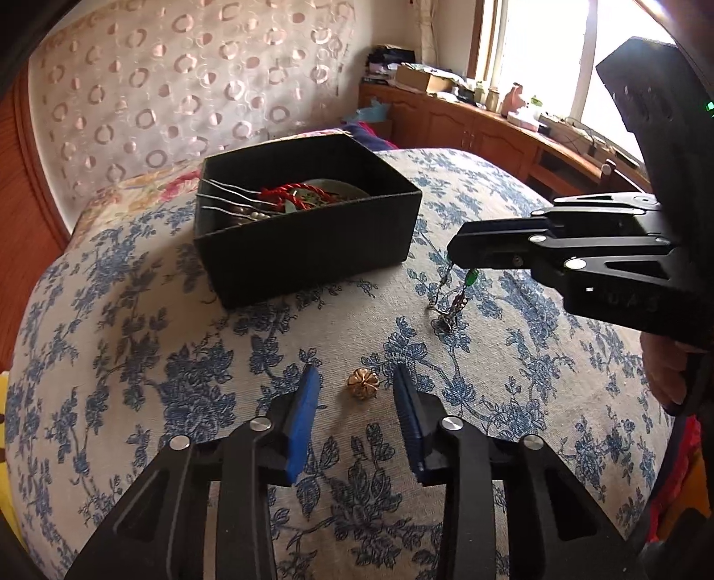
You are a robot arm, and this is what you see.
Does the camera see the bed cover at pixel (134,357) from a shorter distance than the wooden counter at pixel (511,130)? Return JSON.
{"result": true}

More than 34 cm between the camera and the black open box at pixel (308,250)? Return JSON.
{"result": false}

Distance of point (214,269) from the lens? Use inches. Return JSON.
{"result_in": 5.0}

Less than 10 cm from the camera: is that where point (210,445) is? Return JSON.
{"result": true}

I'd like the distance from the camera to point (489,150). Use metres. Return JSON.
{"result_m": 1.123}

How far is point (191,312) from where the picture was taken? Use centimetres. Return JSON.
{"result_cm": 15.3}

